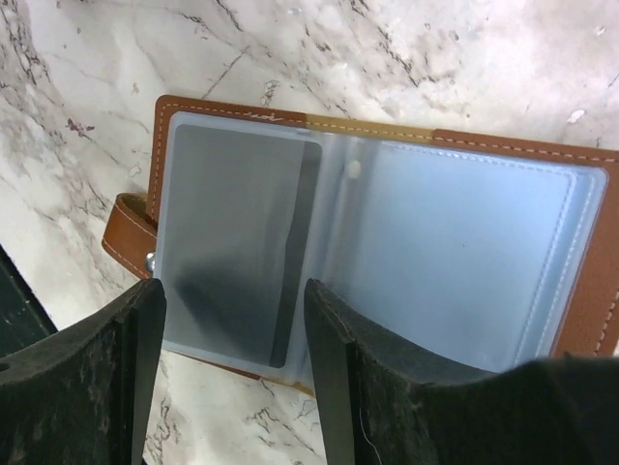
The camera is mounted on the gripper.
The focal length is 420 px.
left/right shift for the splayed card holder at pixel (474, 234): Right 7.6 centimetres.
